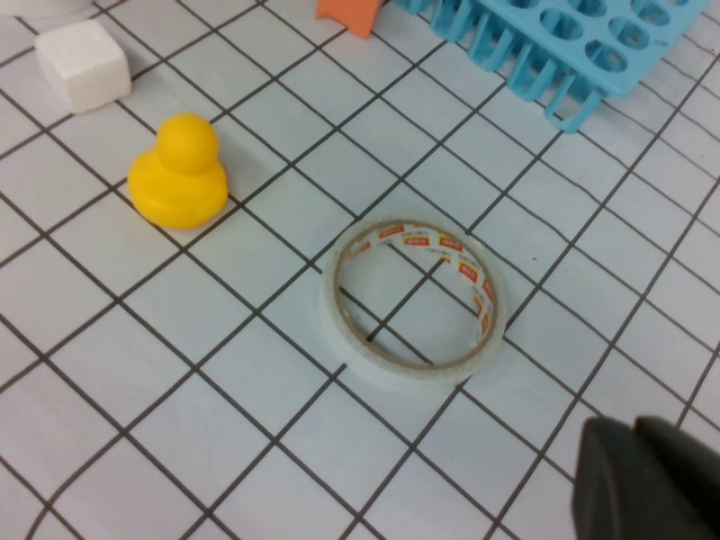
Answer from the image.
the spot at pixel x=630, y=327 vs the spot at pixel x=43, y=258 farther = the spot at pixel x=630, y=327
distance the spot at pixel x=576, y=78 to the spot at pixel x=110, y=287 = 30.5 centimetres
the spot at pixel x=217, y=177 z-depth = 33.9 centimetres
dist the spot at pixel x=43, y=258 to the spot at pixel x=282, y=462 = 14.4 centimetres
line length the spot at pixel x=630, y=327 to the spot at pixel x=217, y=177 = 23.4 centimetres
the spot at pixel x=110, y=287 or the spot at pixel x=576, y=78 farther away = the spot at pixel x=576, y=78
